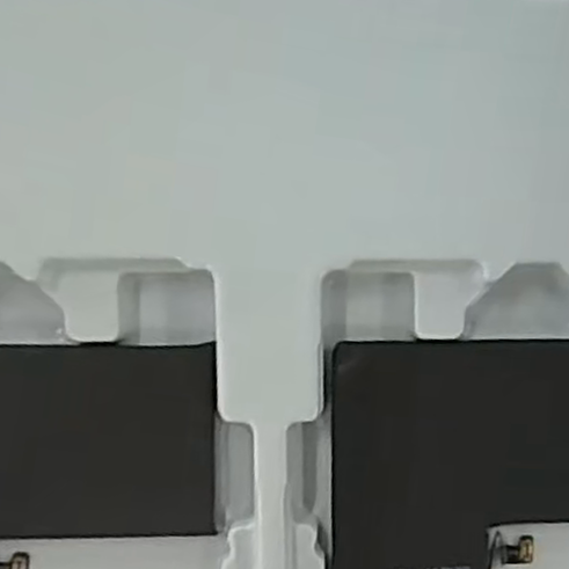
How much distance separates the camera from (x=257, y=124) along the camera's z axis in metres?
0.158

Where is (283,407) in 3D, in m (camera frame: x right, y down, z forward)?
(0.000, 0.023, 0.157)

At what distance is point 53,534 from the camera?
16.8 centimetres

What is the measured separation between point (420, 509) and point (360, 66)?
0.084 m

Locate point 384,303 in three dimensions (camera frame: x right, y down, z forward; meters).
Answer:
(0.020, 0.004, 0.168)

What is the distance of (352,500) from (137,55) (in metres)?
0.091

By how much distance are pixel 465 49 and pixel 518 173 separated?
2.4 centimetres

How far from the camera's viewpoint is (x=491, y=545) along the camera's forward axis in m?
0.164

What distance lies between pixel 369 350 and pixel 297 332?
1.6 centimetres

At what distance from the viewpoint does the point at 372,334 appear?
16.8cm

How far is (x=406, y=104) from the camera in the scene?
0.158m

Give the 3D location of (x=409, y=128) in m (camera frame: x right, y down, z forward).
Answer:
(0.023, -0.028, 0.158)

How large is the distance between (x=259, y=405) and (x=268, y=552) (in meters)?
0.028

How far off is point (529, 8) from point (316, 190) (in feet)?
0.166

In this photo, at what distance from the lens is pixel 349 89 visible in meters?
0.158

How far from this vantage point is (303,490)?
6.68 inches

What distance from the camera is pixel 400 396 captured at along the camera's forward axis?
16.4cm

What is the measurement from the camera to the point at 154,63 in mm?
160
